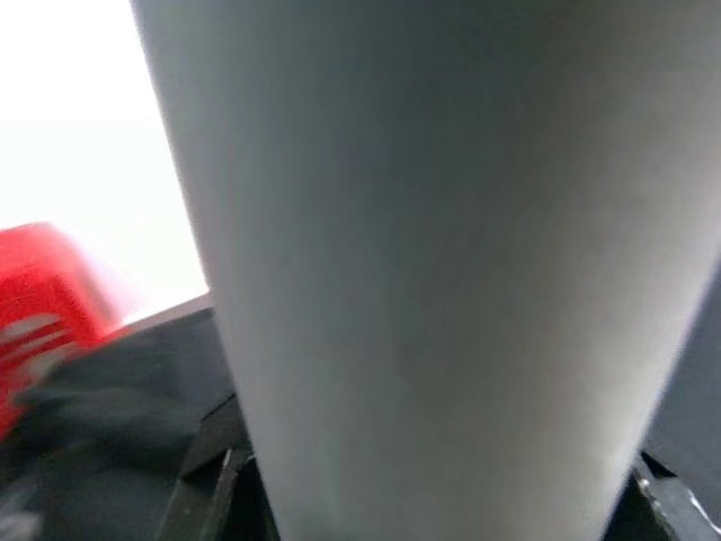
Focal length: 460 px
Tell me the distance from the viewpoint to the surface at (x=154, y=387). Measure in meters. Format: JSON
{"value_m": 0.271}
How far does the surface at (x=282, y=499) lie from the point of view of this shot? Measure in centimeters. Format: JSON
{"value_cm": 6.3}
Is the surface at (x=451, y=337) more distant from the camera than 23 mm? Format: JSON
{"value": true}
